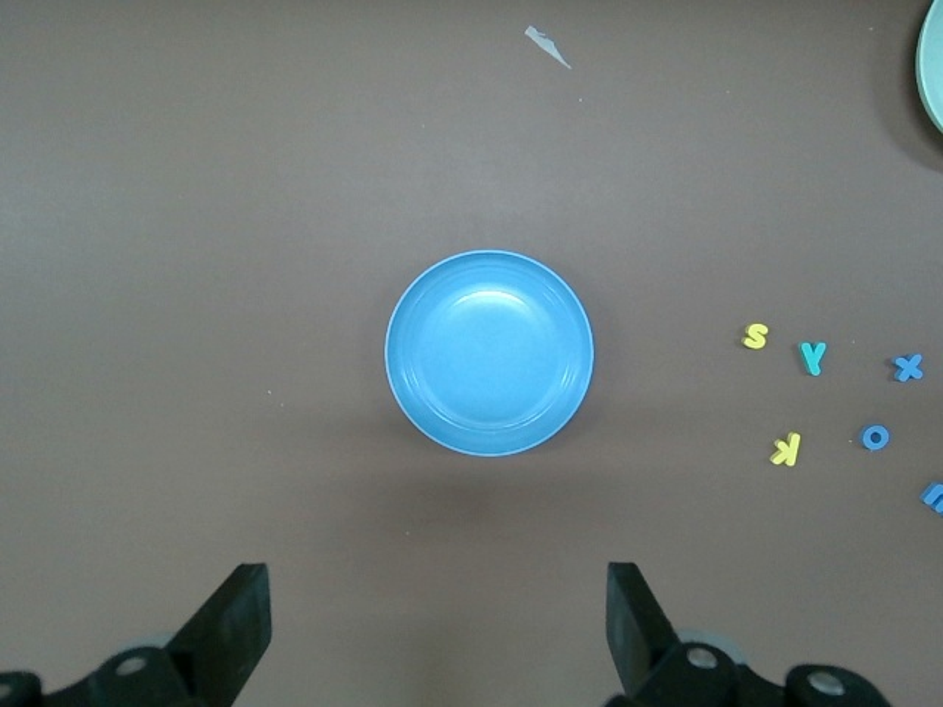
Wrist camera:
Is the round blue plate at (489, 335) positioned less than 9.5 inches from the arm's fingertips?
No.
